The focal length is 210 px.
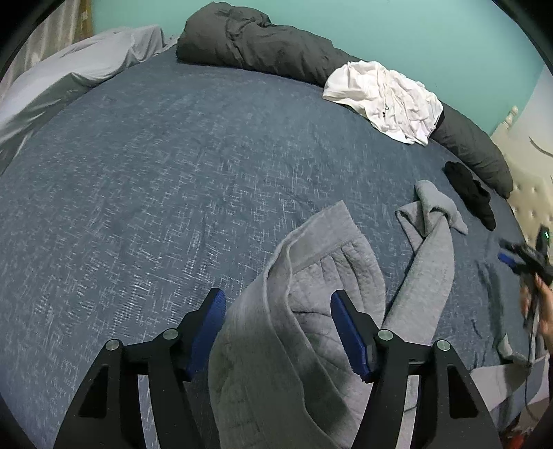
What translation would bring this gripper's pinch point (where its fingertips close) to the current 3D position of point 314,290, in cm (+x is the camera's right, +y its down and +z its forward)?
(3.5, 1.8, 6.2)

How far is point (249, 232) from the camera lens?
236mm

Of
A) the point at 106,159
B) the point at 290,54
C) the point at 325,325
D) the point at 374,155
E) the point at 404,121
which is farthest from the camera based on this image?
the point at 404,121

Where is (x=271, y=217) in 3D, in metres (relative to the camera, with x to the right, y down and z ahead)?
(-0.008, -0.021, 0.255)

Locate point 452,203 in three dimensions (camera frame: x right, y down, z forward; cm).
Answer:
(36.8, -6.7, 33.0)

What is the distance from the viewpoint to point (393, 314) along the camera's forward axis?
20.4cm

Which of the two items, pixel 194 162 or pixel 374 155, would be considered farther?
pixel 374 155

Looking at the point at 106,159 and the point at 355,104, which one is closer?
the point at 106,159

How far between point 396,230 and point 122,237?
382 millimetres

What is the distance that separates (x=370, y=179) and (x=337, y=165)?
7.0cm

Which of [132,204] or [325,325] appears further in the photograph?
[132,204]

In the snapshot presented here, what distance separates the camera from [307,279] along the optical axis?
0.649 feet

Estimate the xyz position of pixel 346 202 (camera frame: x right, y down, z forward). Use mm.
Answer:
(103, -49, 306)

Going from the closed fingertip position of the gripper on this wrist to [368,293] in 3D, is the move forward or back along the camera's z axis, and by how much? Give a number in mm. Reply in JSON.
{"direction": "forward", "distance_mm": 66}

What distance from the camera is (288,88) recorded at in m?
0.52

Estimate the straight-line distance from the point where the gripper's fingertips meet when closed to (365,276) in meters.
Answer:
0.11

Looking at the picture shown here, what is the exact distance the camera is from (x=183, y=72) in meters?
0.46

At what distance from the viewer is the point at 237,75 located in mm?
504

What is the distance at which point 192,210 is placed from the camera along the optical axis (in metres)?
0.23

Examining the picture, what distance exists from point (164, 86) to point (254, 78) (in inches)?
10.47

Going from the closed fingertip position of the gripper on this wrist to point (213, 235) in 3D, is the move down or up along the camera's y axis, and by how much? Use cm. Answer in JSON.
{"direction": "up", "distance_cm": 3.4}

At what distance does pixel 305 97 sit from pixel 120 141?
0.48 metres

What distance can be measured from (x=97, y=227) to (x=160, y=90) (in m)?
0.41

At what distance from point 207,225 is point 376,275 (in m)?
0.19

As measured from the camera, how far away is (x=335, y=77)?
516 mm

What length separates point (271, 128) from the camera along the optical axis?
368mm

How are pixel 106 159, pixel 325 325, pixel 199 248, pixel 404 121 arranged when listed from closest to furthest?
pixel 325 325 → pixel 199 248 → pixel 106 159 → pixel 404 121
